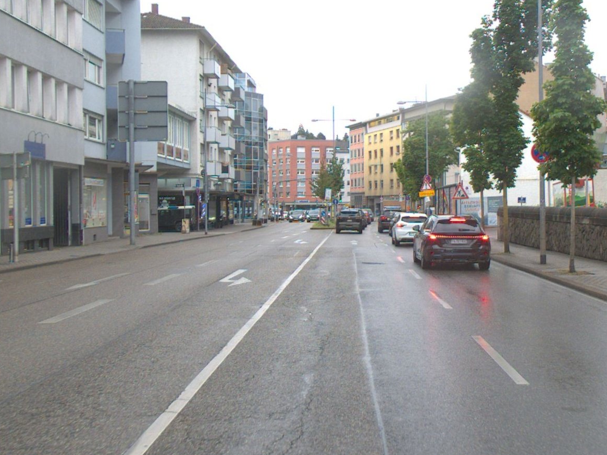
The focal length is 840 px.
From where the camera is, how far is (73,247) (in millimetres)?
40451

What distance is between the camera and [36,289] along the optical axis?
19.0m

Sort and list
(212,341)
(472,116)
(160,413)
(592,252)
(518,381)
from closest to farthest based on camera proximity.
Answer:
(160,413), (518,381), (212,341), (592,252), (472,116)

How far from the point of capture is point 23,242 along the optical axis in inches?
1318

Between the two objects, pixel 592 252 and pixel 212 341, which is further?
pixel 592 252

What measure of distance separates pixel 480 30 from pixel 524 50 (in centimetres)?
159

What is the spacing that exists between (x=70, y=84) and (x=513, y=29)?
2046 centimetres

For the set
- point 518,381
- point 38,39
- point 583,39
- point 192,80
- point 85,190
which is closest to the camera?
point 518,381

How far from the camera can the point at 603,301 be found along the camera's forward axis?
48.9 feet

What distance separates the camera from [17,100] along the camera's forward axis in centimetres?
3323

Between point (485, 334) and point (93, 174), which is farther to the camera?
point (93, 174)

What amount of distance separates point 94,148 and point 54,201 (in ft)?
21.6

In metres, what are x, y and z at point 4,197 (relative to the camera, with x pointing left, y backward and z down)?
(10.98, -31.81, -1.08)

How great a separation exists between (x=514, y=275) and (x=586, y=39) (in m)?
5.76

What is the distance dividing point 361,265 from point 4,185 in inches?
579

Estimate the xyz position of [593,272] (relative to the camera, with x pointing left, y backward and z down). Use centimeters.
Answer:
(-711, -2025, 106)

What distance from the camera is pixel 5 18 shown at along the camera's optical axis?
31277 mm

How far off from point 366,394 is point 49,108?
31658 mm

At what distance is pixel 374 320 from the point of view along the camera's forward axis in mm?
12310

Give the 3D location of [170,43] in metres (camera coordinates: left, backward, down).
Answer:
(11.03, -70.71, -14.60)

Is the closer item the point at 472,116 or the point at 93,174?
the point at 472,116

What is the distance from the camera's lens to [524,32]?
2743 cm

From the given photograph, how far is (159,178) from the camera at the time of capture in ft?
194
